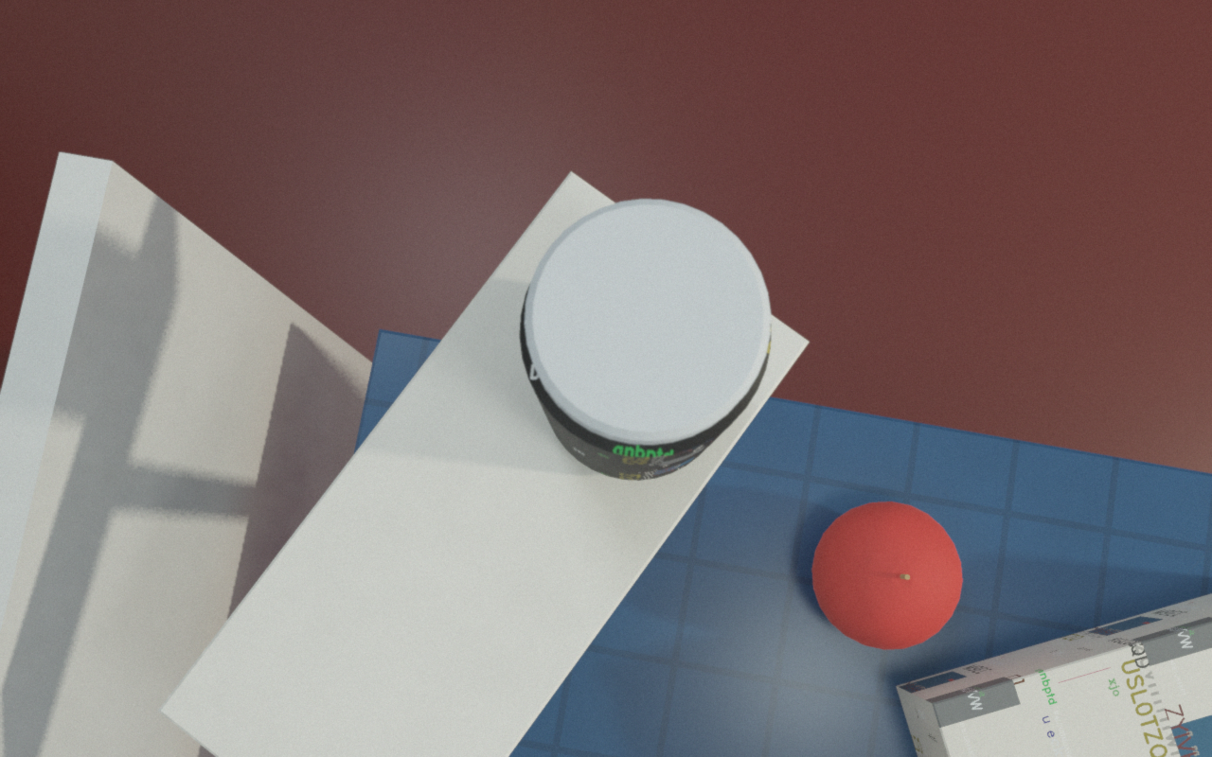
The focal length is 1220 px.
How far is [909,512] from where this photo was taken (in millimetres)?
617

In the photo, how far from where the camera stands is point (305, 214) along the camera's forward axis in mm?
1378

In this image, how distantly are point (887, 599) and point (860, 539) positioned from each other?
32 mm

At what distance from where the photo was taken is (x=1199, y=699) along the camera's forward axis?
58.3 cm

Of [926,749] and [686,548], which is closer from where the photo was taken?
[926,749]

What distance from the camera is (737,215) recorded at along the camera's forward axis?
1377 millimetres

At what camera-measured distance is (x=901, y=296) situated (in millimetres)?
1364

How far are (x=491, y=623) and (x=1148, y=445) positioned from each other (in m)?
1.120

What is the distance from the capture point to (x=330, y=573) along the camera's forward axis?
420 mm

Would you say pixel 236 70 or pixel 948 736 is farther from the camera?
pixel 236 70

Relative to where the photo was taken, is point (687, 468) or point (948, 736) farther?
point (948, 736)

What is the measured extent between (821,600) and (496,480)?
0.852 feet

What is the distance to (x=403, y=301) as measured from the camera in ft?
4.476

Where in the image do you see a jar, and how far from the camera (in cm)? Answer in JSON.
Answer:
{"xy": [645, 336], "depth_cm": 29.2}

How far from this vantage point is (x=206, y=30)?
140.7 centimetres

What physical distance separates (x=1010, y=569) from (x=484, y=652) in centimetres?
36.1

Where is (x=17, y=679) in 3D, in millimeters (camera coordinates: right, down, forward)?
(-214, 110, 446)

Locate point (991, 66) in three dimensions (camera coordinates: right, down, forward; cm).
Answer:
(44.1, -35.7, 140.1)
